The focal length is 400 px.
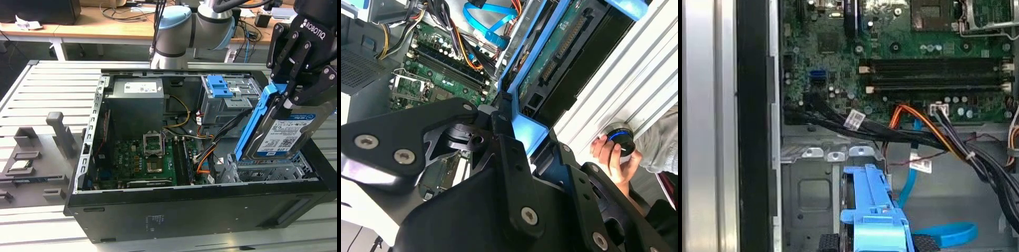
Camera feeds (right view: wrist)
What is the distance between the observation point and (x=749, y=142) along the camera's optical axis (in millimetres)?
260

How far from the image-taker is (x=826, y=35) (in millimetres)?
413

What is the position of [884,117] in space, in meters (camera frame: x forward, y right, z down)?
(0.416, 0.035, -0.009)

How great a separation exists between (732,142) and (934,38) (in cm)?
24.8

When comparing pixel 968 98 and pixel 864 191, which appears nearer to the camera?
pixel 864 191

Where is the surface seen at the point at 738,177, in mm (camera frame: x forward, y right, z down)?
(262, -74, 33)

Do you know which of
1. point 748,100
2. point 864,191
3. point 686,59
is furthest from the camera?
point 686,59

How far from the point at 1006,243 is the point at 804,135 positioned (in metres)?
0.252

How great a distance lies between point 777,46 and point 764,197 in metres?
0.102

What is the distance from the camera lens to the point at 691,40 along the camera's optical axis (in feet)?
1.419

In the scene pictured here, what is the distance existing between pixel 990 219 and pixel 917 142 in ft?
0.488

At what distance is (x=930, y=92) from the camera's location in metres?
0.409

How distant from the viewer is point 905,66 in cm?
40.7

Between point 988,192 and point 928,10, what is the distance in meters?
0.211

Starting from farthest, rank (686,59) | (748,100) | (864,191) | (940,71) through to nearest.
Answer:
(686,59) → (940,71) → (748,100) → (864,191)

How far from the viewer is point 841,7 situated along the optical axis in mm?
410

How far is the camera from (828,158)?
0.278 m

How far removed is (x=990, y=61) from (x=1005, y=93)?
0.126 ft

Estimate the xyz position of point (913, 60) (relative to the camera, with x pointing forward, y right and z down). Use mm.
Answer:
(408, 65, -68)

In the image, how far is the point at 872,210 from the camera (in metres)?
0.161

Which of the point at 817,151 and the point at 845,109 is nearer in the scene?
the point at 817,151

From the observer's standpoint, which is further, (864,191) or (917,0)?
(917,0)

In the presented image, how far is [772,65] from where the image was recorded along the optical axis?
26.3 centimetres
